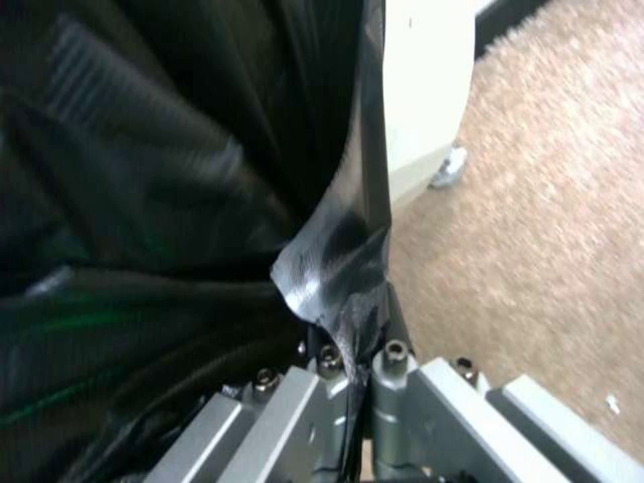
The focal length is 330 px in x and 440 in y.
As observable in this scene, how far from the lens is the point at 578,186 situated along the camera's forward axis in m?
0.377

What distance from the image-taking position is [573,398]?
1.059 feet

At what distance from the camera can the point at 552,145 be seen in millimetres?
407

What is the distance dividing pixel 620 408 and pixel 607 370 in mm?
26

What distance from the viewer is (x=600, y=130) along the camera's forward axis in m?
0.383

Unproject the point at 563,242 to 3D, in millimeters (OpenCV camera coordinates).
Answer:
(275, -1, 367)

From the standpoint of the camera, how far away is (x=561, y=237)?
370 millimetres

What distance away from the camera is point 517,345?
1.192 ft

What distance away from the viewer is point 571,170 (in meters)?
0.387

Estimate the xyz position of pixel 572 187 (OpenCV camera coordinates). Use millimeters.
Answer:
(294, -49, 379)

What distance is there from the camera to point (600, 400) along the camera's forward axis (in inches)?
12.24

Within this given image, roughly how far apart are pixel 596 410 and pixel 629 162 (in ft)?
0.685

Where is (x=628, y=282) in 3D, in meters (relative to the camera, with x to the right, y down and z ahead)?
(0.310, 0.030, 0.326)

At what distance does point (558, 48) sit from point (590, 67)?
1.91 inches

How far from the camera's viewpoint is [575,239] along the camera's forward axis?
1.188 feet

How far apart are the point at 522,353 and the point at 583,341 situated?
0.057 meters

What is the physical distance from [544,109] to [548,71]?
0.154 ft

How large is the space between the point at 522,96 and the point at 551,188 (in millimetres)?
119
